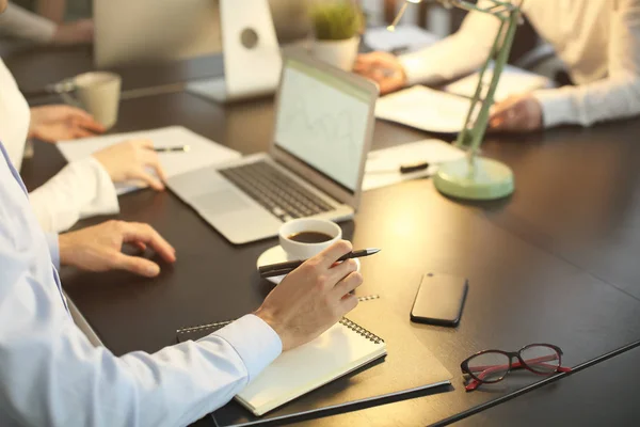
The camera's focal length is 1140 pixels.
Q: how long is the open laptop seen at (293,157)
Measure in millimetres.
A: About 332mm
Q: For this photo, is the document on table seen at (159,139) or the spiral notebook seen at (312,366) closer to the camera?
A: The spiral notebook
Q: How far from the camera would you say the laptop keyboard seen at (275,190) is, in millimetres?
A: About 1795mm
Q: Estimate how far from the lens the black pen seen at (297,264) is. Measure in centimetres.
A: About 146.6cm
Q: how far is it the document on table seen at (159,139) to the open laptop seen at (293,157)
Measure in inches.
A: About 13.0in
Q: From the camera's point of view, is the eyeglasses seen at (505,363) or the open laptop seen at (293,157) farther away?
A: The open laptop
